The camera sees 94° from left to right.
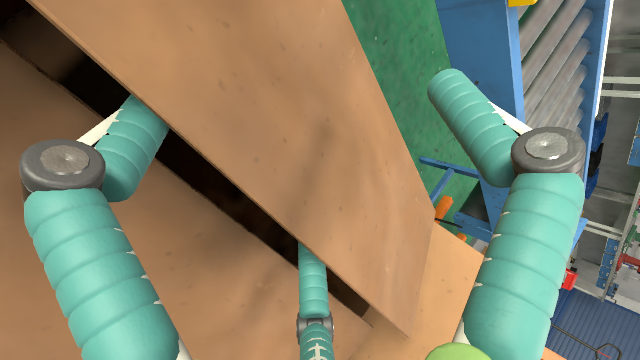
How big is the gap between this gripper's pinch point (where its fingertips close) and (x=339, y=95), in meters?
0.045

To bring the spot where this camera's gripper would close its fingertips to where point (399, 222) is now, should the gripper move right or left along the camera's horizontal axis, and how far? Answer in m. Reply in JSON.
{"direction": "right", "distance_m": 0.063}

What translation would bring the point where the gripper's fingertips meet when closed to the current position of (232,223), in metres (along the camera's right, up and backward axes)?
(-0.037, -0.034, -0.014)

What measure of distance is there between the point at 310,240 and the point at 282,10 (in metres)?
0.099

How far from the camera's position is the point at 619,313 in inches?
240.45

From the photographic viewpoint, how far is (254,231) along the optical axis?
28.3cm

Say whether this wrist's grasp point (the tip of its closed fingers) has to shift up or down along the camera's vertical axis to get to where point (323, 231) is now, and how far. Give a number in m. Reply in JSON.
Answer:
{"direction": "down", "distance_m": 0.038}

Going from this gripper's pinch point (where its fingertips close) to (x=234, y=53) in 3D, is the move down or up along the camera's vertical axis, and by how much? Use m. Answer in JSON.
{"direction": "up", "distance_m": 0.031}

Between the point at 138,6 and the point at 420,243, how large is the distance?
245 mm

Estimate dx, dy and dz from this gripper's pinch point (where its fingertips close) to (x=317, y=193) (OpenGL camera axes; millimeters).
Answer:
(3, -20, -13)

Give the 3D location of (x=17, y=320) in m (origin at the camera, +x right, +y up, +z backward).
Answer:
(-0.108, -0.050, -0.108)

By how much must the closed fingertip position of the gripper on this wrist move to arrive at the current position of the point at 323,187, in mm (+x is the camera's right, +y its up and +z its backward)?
(6, -17, -17)

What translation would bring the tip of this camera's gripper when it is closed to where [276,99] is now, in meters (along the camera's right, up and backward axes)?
(-0.013, 0.019, 0.008)

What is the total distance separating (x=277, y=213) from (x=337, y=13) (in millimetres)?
110

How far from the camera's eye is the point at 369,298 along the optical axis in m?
0.183

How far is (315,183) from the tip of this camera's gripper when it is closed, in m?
0.019

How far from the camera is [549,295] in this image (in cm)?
5.5

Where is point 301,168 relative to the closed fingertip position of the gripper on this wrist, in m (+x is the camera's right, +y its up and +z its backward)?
(-0.004, -0.008, -0.004)

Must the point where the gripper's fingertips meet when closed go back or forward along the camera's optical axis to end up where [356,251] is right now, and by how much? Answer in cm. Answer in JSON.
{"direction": "forward", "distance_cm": 4.2}

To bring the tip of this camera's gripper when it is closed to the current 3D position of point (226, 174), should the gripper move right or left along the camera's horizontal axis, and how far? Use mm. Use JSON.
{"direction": "left", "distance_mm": 27}
